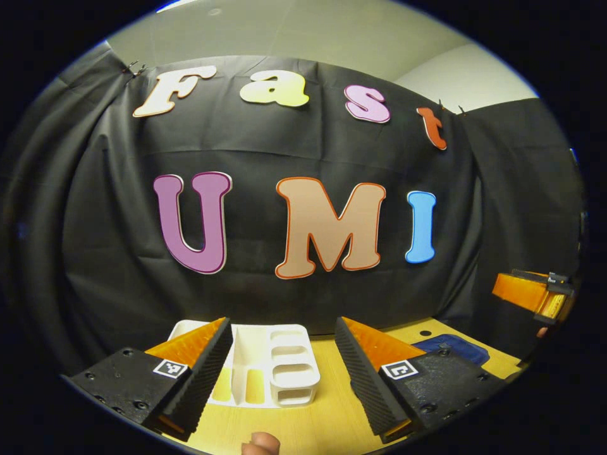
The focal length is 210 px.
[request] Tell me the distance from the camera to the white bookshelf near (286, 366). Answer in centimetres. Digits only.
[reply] 36.2
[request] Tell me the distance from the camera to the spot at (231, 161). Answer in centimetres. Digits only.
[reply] 51.4
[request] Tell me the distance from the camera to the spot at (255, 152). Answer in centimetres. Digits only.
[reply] 53.1
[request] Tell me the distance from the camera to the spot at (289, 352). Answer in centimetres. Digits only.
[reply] 41.7
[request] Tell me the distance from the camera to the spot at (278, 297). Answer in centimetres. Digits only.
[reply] 58.0
